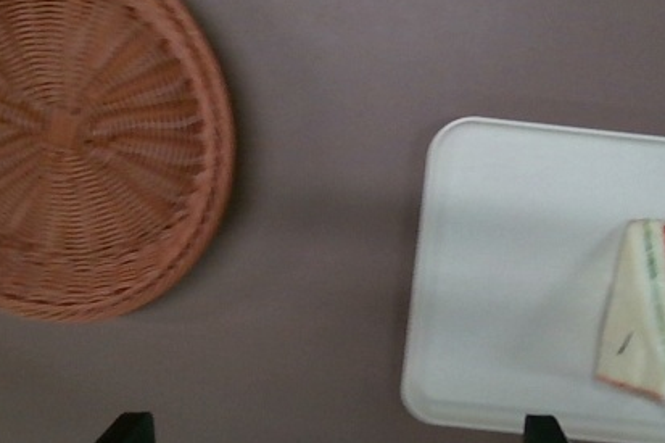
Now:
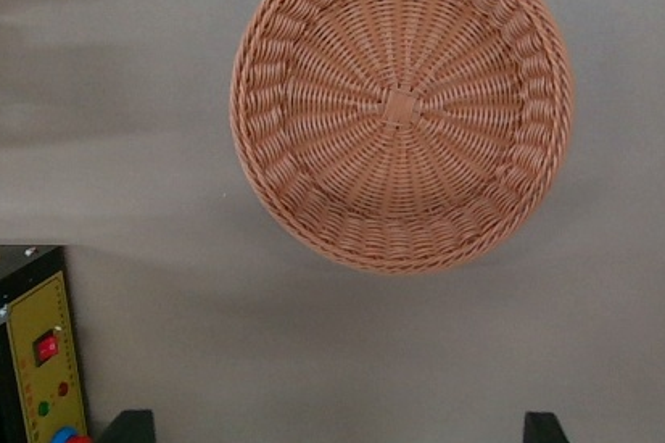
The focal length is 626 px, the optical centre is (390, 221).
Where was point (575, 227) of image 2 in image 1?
[268, 294]
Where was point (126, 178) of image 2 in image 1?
out of view
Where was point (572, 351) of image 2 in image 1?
[262, 433]
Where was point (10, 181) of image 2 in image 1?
out of view
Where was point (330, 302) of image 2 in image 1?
out of view
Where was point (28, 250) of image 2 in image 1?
out of view
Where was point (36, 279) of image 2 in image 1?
out of view
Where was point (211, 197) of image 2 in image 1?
out of view
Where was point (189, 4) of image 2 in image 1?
out of view
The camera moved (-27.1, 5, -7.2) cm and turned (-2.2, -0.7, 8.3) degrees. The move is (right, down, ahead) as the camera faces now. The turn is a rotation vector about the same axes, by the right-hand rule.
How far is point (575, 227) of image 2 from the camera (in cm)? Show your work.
Same point in image 1: (268, 294)
Lens distortion: small
Corrected for the turn = (268, 294) rotated by (2.2, 0.7, -8.3) degrees = (286, 286)
Parallax in x = 286 - 575 = -289 px
Pixels from centre = 286 - 390 = -104 px
Depth = (focal length × move right - pixels from centre × move ahead) / parallax = (626 × (-27.1) - (-104) × (-7.2)) / (-289) = (-16964.6 - 748.8) / (-289) = -17713.4 / (-289) = 61.3 cm
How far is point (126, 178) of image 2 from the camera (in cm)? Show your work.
Same point in image 1: out of view, so can't triangulate
Depth ≈ 61.3 cm
